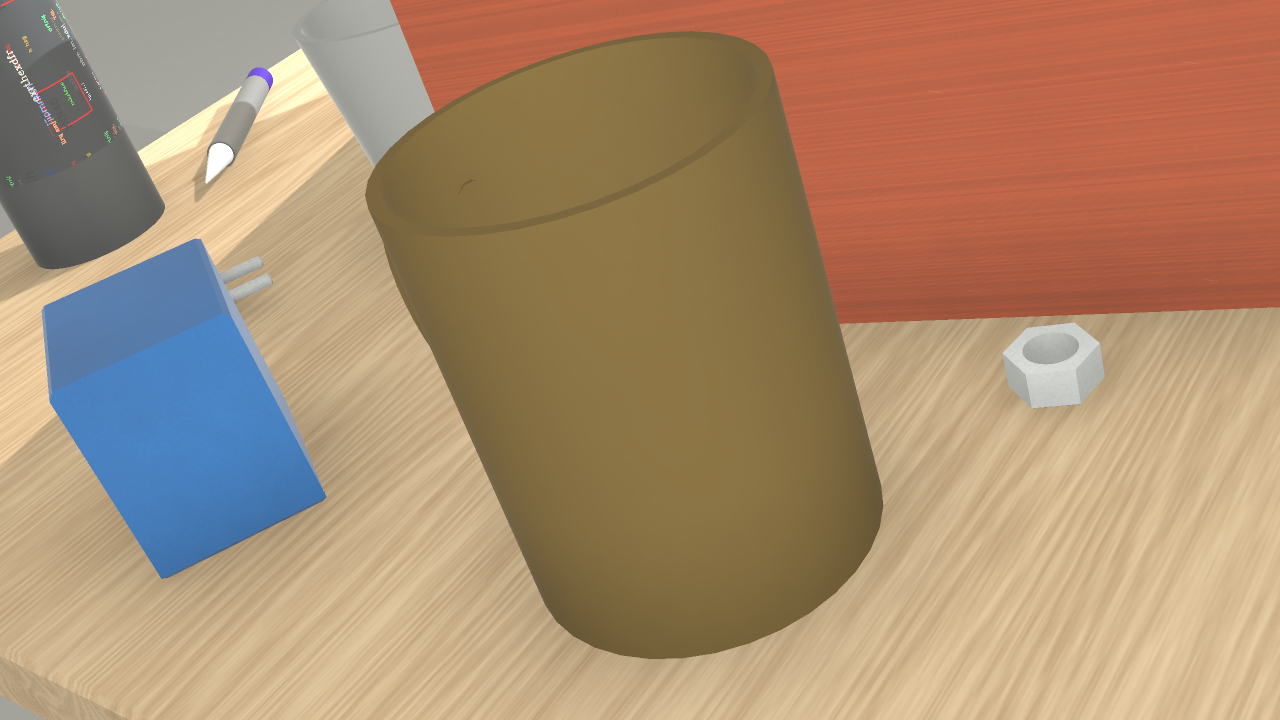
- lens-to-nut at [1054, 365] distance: 32.4 cm.
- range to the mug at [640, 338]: 25.3 cm.
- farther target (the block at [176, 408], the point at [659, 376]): The block at [176, 408].
